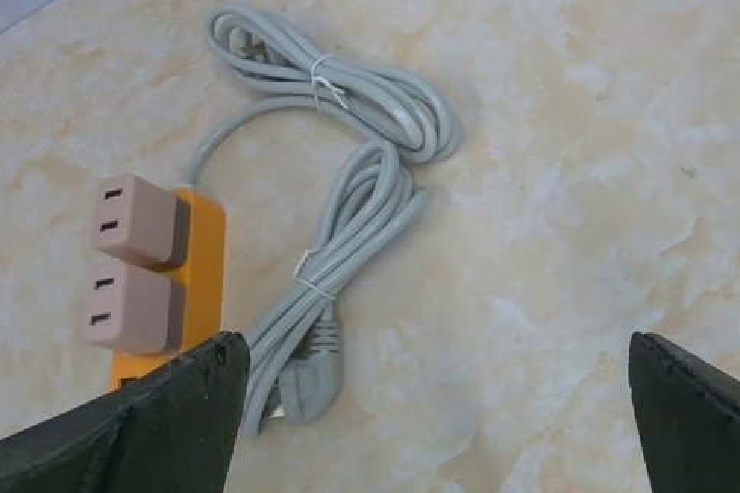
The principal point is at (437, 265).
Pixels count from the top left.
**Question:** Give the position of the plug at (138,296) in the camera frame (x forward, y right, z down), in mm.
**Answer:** (327, -149, 16)

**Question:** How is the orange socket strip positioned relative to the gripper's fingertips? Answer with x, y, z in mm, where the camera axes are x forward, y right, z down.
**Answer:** (225, -135, -15)

